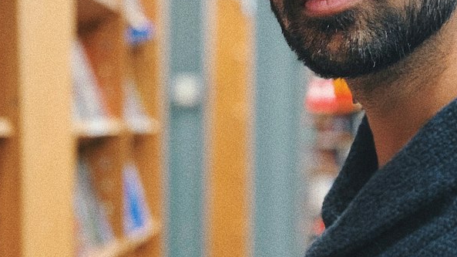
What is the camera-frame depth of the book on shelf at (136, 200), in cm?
366.4
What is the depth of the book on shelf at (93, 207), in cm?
283.4
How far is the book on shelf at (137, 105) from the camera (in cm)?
373.0
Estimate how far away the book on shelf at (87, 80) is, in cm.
280.5
